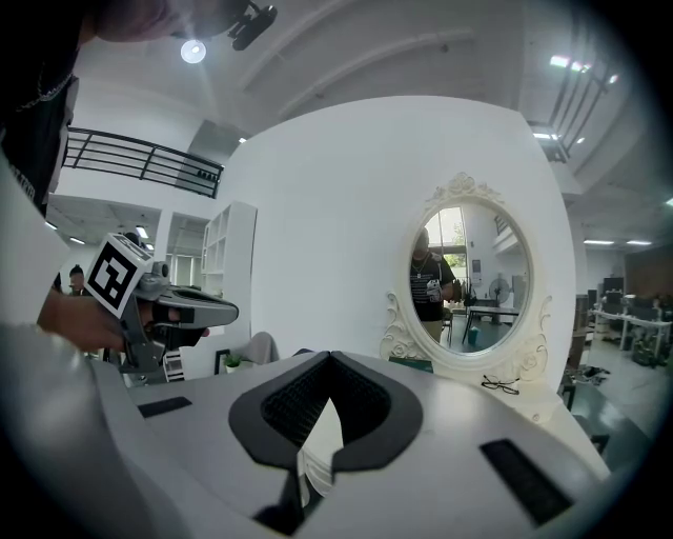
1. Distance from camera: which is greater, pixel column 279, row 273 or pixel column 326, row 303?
Looks like pixel column 279, row 273.
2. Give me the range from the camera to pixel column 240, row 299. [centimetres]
Around 121.7 cm.
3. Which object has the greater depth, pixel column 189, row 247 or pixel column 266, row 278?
The more distant is pixel column 189, row 247.
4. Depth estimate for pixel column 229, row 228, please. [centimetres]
Maybe 115.3 cm.
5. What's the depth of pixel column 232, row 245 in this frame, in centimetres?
Depth: 117.6 cm.
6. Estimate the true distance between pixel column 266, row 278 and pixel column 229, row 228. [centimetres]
That's roughly 53.5 cm.
